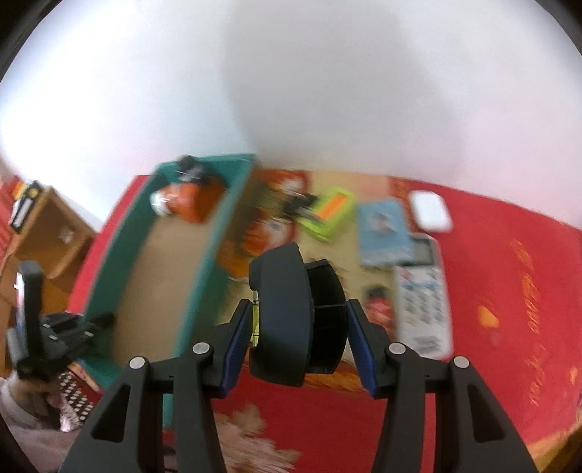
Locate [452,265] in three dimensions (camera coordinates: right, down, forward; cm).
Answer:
(18.7, 3.3, 21.4)

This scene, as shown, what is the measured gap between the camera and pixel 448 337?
0.16m

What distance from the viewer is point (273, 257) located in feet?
0.37

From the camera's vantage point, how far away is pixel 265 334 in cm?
9.8

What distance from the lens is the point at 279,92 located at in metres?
0.24

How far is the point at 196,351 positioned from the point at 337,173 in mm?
296

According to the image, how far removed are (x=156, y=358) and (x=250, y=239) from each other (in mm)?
195

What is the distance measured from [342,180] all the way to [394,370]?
27.4cm

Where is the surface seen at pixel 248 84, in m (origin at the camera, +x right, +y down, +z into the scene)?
(-0.054, -0.189, 0.233)

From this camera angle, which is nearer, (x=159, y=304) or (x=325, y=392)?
(x=325, y=392)

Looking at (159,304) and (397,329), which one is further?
(159,304)

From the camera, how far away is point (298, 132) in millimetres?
282

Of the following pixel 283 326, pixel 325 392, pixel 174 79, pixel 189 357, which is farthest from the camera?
pixel 174 79

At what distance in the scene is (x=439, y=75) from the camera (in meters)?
0.17

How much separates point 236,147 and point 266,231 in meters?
0.15

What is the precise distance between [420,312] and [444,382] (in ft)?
0.47

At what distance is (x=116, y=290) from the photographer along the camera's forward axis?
25.0 centimetres

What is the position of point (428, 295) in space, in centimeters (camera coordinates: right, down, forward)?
(13.6, 5.8, 18.8)

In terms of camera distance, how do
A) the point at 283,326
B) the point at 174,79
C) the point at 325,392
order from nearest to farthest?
the point at 283,326 < the point at 325,392 < the point at 174,79

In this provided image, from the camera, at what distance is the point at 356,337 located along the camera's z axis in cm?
9.2

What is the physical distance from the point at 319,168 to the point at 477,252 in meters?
0.25

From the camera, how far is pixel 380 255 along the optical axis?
22.3 centimetres

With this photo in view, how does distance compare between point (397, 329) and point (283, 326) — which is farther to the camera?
point (397, 329)
